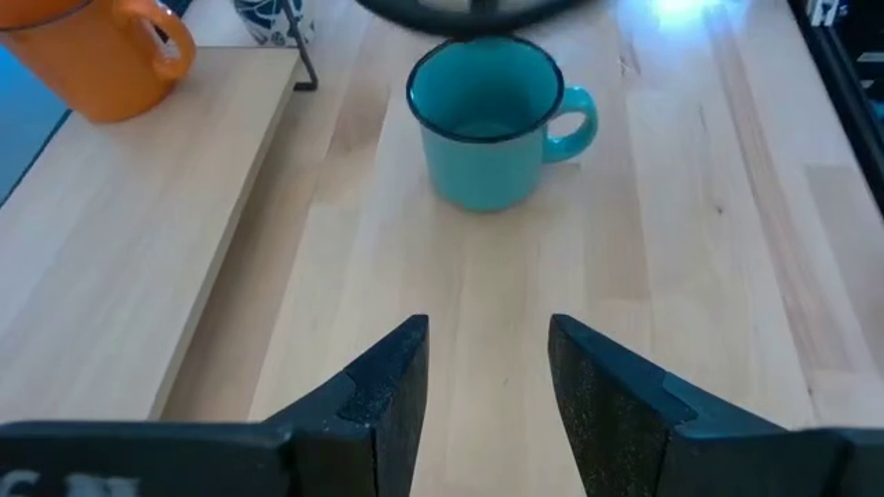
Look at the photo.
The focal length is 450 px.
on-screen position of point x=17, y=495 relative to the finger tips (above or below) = below
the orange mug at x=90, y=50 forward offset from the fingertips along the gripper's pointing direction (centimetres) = 28.4
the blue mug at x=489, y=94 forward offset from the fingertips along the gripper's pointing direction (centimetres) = 30.9
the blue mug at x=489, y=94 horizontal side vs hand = right
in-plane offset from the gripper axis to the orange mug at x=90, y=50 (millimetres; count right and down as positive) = -291, -87
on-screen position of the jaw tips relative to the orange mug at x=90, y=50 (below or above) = below
